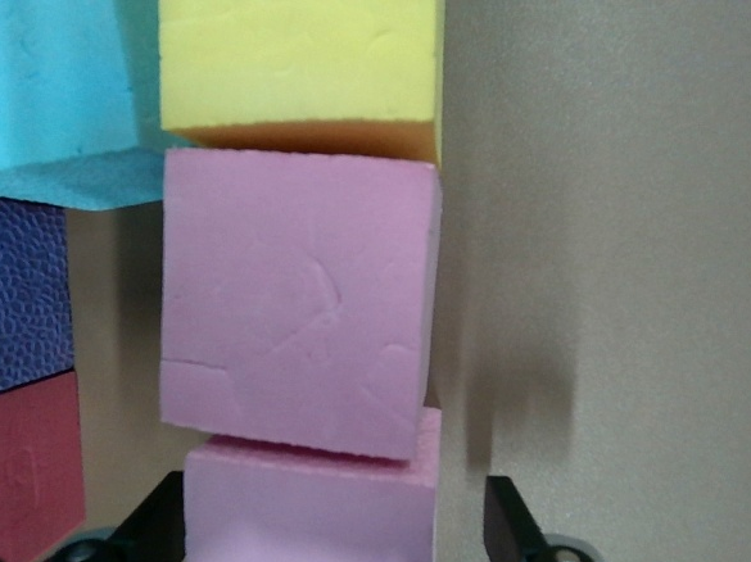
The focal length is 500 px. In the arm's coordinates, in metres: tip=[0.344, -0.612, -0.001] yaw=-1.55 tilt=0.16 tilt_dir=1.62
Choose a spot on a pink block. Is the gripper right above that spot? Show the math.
Pink block: pixel (312, 531)
Spot straight below the gripper: (341, 501)
Gap right in the picture ≈ 0.005 m (as if seen from straight overhead; perspective puts the point's pixel left of the landing spot)
Gap up in the picture ≈ 0.017 m (as if seen from straight overhead; perspective puts the point's pixel below the landing spot)
Picture right, in the arm's axes = (cos(yaw), sin(yaw)) = (cos(-1.55), sin(-1.55)) = (0.021, -1.000)
Picture up, in the arm's axes = (-sin(yaw), cos(yaw)) = (1.000, 0.021)
Move = gap right · picture right + gap up · picture up = 0.005 · (0.021, -1.000) + 0.017 · (1.000, 0.021) = (0.017, -0.005) m
New position = tip + move = (0.344, -0.612) + (0.017, -0.005) = (0.361, -0.617) m
Length of the move = √(0.017² + (-0.005)²) = 0.018 m
Lined up (within 0.02 m)? 0.018 < 0.02, so yes
